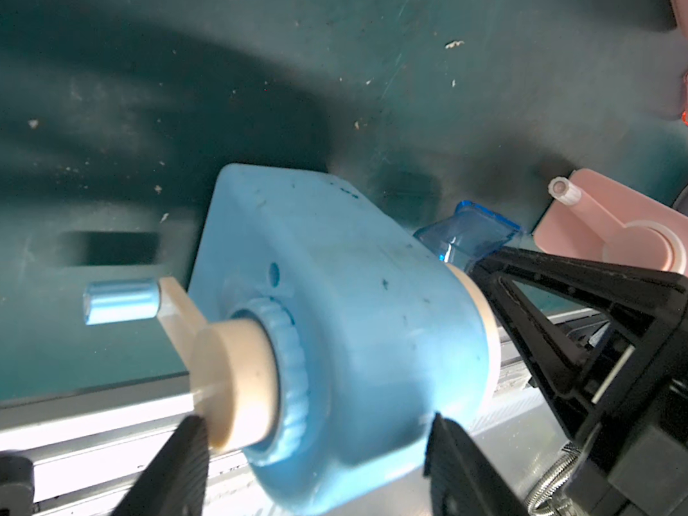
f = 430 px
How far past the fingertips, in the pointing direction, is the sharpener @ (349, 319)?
0.007 meters
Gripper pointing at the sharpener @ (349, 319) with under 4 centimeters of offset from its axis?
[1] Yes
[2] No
1
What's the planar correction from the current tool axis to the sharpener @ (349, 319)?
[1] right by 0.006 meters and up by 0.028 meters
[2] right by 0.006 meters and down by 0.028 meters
1
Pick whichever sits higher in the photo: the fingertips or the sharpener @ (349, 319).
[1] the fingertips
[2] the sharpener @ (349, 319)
2
